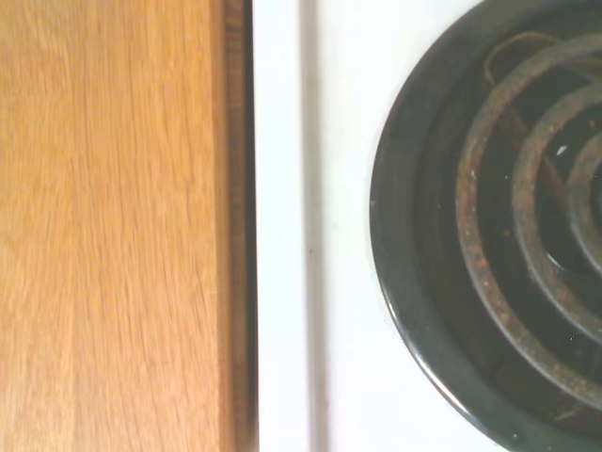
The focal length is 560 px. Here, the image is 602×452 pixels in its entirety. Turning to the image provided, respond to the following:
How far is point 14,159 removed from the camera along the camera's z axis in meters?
0.198
